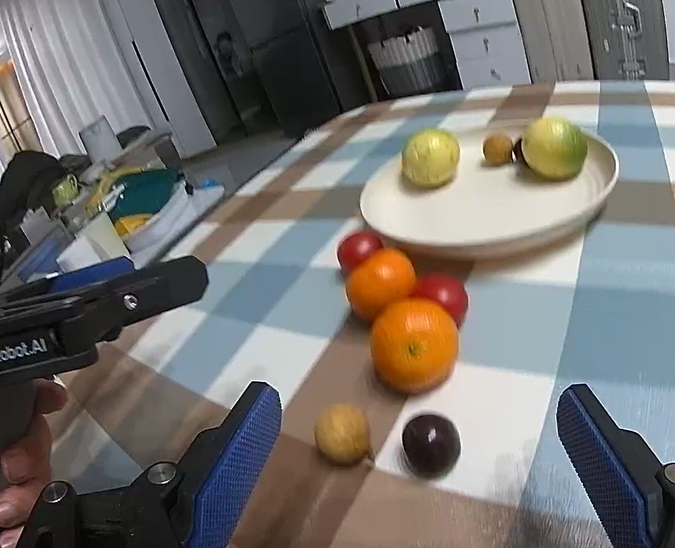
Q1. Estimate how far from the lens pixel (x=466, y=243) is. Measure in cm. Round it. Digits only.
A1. 22

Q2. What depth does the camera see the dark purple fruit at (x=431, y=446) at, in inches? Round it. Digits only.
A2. 6

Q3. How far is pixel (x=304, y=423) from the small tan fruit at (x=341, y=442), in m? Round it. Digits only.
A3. 0.04

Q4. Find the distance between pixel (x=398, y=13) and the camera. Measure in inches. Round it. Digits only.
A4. 81

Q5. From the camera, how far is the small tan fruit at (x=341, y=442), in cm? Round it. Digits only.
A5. 16

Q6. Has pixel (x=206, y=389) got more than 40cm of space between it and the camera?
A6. Nope.

